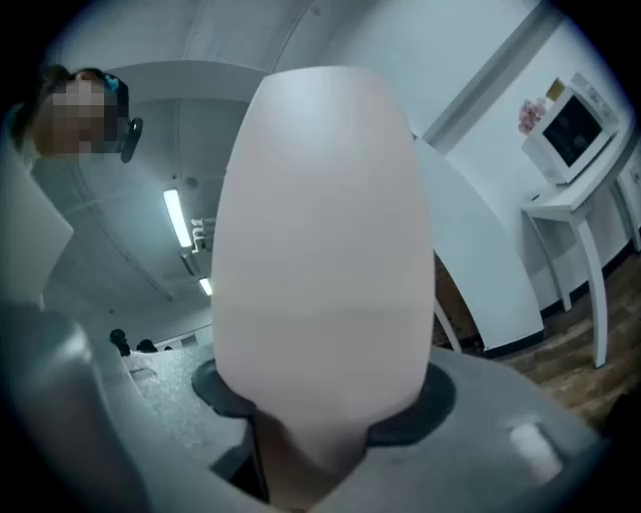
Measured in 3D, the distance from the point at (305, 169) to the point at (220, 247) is 0.051 meters.
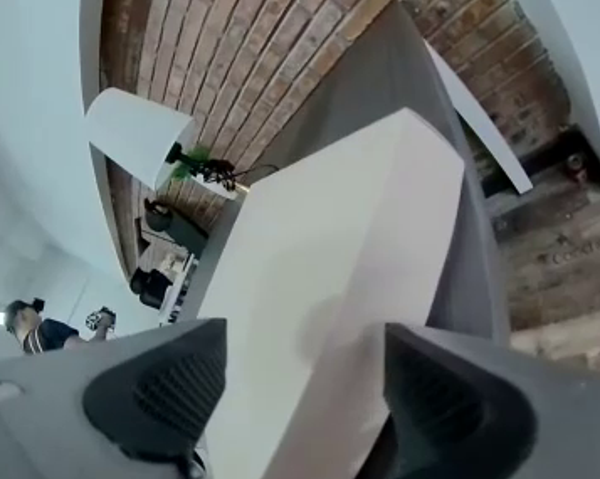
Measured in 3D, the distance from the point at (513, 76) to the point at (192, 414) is 0.862 meters.
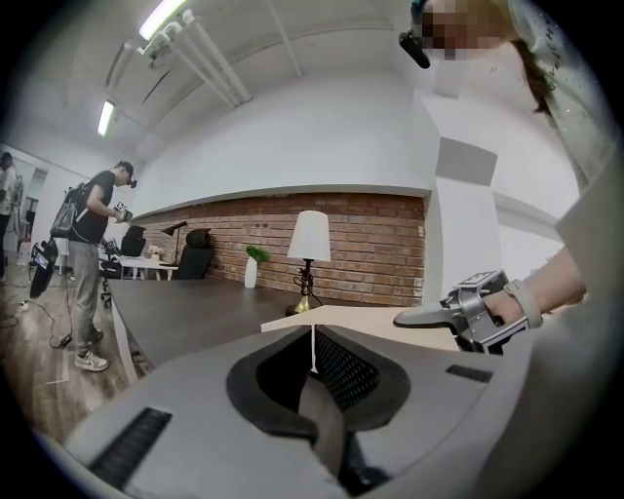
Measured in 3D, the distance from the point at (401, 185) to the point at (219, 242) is 1.481 meters.
